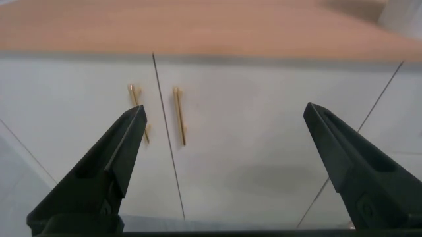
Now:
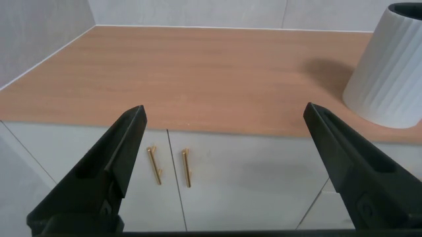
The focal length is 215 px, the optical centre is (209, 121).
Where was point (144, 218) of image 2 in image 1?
[134, 199]
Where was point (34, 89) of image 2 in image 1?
out of view
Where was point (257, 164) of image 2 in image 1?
[270, 108]
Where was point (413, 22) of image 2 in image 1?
out of view
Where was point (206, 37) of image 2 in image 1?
out of view
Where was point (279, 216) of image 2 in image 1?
[292, 191]
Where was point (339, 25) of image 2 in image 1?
out of view
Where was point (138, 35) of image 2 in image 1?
out of view
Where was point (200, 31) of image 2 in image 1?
out of view
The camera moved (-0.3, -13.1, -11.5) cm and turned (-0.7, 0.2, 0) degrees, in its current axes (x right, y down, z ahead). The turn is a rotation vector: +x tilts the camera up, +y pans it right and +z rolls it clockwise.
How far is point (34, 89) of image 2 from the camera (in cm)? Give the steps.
Same point in image 1: out of view, so can't triangulate
Depth ≈ 52.2 cm
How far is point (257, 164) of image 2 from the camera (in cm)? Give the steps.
Same point in image 1: (270, 108)
Lens distortion: small
Without the rotation = (270, 108) rotated by (0.7, -0.2, 0) degrees = (269, 105)
Disparity in y = 105 − 164 = -59 px
Pixels from centre = 105 − 121 = -16 px
Depth = (focal length × move down − pixels from centre × move ahead) / disparity = (215 × (-13.1) − (-16) × (-11.5)) / (-59) = (-2816.5 − 184) / (-59) = -3000.5 / (-59) = 50.9 cm
